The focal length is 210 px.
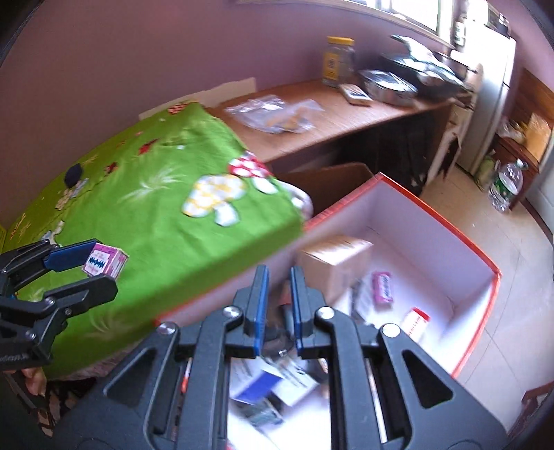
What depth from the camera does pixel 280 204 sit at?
0.183 metres

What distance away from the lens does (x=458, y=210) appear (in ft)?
3.367

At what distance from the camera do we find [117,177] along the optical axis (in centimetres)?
24.3

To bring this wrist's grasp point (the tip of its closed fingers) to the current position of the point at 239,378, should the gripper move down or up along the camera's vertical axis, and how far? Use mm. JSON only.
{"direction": "down", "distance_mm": 126}

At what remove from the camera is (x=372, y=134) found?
0.628m

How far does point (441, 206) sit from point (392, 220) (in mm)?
1142

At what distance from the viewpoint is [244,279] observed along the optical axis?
209 mm

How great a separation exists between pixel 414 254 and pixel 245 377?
285 mm

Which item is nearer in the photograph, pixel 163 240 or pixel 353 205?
pixel 163 240

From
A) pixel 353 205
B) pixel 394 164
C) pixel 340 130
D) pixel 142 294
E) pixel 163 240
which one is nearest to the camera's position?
pixel 142 294

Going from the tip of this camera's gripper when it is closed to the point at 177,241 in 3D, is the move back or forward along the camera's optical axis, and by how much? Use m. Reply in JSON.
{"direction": "forward", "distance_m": 0.039}

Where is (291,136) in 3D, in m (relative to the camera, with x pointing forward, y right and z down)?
(0.333, 0.019, -0.130)

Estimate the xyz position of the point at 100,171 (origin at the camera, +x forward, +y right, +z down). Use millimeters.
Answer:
(268, -313, -78)

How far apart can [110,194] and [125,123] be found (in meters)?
0.269

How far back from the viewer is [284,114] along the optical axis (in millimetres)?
332

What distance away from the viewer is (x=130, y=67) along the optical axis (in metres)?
0.288

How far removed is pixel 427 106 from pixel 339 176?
0.384 metres

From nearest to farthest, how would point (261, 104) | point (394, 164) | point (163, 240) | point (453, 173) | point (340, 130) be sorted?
point (163, 240) < point (340, 130) < point (261, 104) < point (394, 164) < point (453, 173)

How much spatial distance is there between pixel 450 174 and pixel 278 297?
1.674 metres

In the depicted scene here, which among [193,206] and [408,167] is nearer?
[193,206]

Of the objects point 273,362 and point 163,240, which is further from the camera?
point 273,362

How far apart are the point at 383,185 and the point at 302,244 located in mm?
147

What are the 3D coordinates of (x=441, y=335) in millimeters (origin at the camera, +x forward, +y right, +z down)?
(205, 235, 174)

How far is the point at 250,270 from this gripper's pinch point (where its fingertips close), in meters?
0.079

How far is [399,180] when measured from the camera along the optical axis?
0.685m

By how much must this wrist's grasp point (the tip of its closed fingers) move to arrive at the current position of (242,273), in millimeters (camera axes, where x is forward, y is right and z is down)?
(59, -35, 16)

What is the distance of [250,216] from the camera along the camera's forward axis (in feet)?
0.591
